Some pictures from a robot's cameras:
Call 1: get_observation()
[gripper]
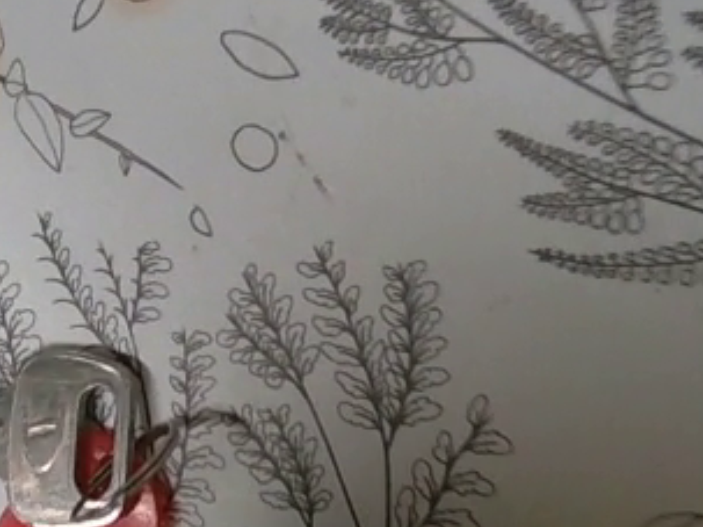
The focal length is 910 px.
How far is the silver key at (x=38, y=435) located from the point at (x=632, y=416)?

76 mm

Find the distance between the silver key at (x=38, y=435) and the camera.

120 mm

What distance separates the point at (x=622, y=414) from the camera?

104 mm

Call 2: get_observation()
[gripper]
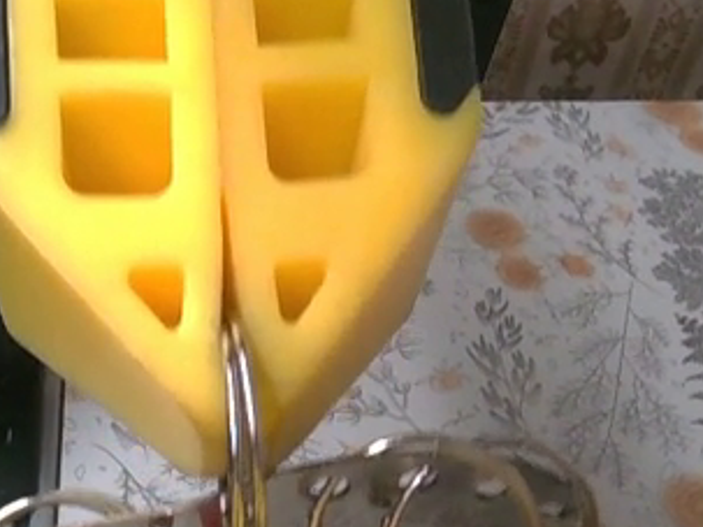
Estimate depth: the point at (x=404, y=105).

89 mm

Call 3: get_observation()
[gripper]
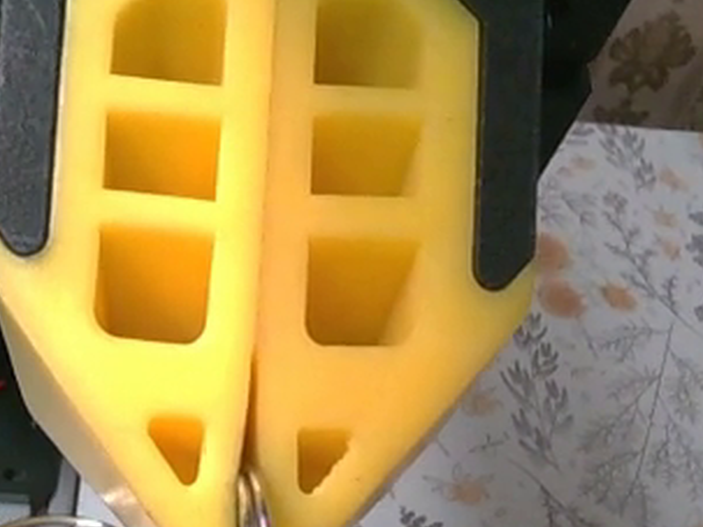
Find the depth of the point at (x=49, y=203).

80 mm

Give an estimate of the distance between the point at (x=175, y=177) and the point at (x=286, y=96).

13 mm

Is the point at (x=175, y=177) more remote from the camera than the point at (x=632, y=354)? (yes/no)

no

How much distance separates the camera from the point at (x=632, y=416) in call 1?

104 mm

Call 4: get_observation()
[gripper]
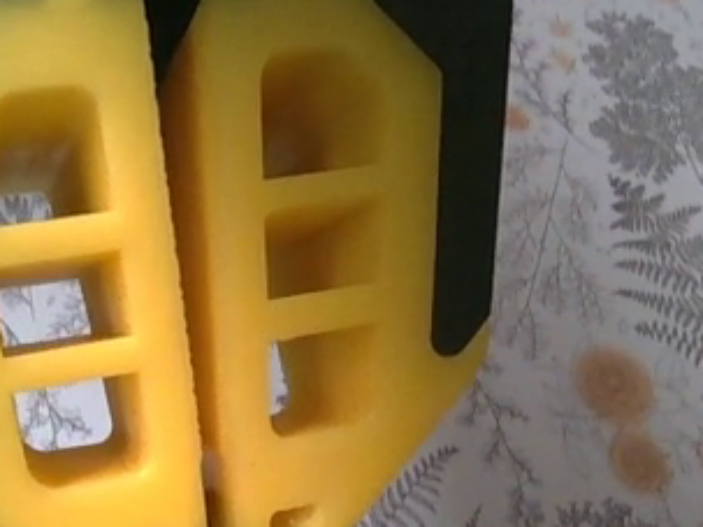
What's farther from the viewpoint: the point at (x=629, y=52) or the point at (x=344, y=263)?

the point at (x=629, y=52)

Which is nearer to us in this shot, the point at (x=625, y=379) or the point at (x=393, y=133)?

the point at (x=393, y=133)

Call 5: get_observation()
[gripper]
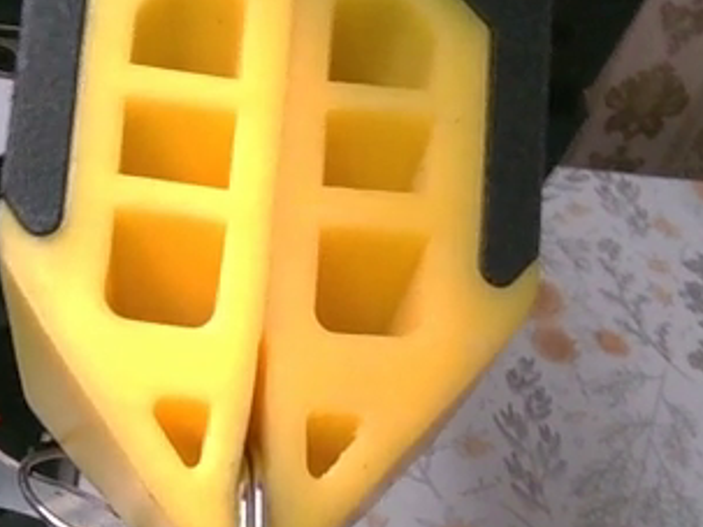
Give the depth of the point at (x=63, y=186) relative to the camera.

80 mm

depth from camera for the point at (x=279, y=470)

79 mm

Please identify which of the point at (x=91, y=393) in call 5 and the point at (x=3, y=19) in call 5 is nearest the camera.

the point at (x=91, y=393) in call 5

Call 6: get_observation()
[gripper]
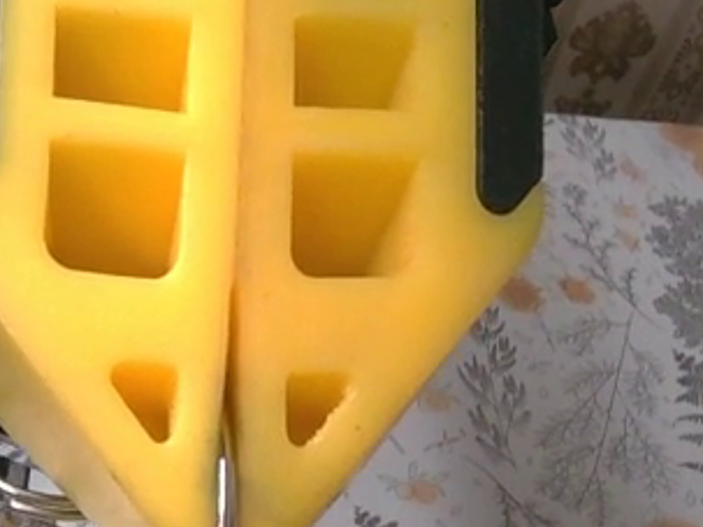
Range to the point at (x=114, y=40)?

73 mm

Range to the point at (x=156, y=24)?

72 mm

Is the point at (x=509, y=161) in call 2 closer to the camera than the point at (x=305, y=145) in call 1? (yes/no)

no

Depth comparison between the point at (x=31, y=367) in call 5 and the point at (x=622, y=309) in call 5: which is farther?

the point at (x=622, y=309) in call 5

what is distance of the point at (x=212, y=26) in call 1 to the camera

116 mm

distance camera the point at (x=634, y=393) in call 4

458 mm

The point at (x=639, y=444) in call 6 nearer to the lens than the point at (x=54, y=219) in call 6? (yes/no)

no

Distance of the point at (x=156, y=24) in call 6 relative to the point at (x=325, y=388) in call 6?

32 mm

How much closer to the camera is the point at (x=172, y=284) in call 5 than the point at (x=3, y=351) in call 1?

37 mm

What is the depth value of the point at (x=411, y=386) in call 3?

82 mm

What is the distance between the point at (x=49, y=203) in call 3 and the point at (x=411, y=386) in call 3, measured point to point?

37 mm

